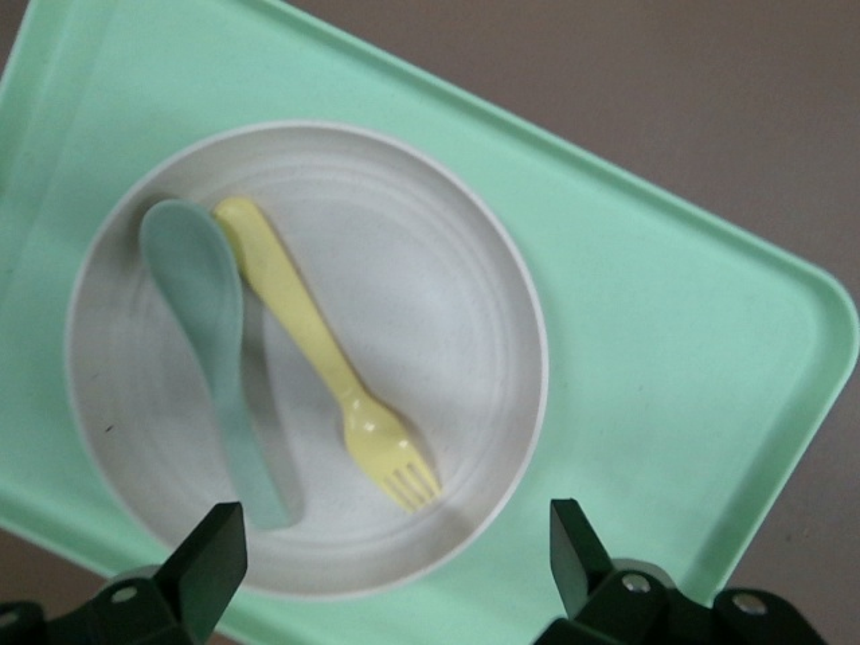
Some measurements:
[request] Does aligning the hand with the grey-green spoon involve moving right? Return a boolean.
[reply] false
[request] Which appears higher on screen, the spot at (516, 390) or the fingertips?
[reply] the spot at (516, 390)
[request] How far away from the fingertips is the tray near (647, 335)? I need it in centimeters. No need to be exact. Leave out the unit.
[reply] 14
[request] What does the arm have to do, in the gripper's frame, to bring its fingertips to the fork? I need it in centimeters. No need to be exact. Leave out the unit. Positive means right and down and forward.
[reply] [-3, -4, +7]
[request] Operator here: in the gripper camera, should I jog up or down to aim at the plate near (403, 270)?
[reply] up
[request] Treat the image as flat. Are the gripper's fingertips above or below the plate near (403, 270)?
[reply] below
